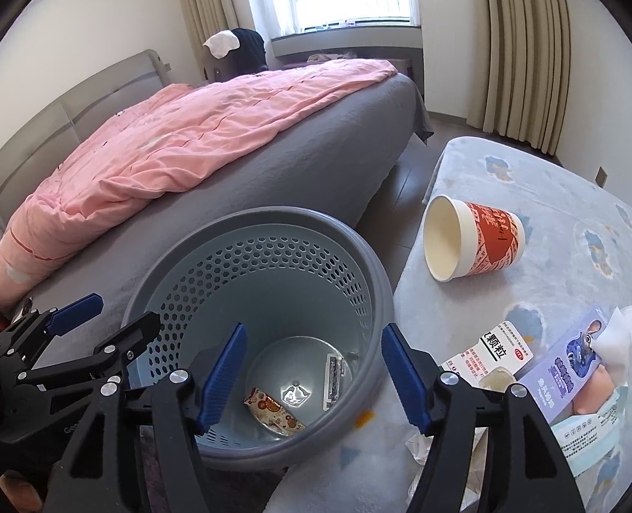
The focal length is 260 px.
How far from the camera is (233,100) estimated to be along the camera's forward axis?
49.4 cm

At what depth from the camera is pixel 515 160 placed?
13.25 inches

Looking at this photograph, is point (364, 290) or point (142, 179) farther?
point (142, 179)

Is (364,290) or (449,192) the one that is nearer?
(364,290)

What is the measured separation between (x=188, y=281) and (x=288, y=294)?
0.14m

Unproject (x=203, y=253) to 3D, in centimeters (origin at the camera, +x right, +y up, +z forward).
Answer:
(-14.0, 0.4, 29.7)

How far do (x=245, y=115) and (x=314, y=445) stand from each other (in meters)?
0.54

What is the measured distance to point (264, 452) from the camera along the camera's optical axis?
11.9 cm

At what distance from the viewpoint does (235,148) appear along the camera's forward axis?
37.3cm

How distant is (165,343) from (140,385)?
0.08m

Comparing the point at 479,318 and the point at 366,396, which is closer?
the point at 366,396

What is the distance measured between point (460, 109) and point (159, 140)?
1.93m

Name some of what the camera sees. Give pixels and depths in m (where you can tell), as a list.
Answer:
- purple tissue pack (576, 358)
- small clear strip (334, 378)
- snack wrapper (274, 411): 0.347 m
- grey perforated trash basket (372, 274): 0.200 m
- pale blue cloth (565, 199)
- white medicine box (497, 348): 0.133 m

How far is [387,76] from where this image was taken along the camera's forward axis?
0.74 metres

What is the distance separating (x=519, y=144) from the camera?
1242mm

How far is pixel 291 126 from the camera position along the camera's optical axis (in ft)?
1.47

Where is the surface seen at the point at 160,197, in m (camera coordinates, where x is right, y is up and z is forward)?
(-0.237, 0.092, 0.333)

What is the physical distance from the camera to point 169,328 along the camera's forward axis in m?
0.27
